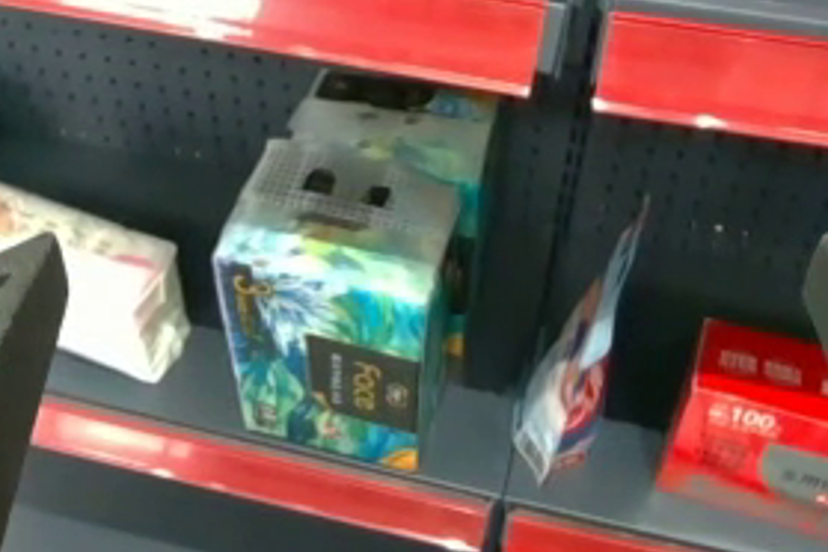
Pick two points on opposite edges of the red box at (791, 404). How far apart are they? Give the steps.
Physical size ≈ 10.3 cm
Edges: (776, 496), (801, 344)
Size in the image = √((801 - 776)² + (496 - 344)²) = 154 px
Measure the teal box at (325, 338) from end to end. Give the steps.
Physical size ≈ 20.7 cm
Edges: (316, 447), (343, 146)
Size in the image = √((343 - 316)² + (447 - 146)²) = 302 px
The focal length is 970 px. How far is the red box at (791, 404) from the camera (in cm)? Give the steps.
Distance from the camera = focal length · physical size / size in the image = 970 · 10.3 / 154 = 64.9 cm
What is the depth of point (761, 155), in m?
0.73
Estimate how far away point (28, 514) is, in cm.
110.6
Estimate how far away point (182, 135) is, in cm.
85.7
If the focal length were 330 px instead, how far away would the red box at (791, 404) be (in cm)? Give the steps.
Distance from the camera = focal length · physical size / size in the image = 330 · 10.3 / 154 = 22.1 cm
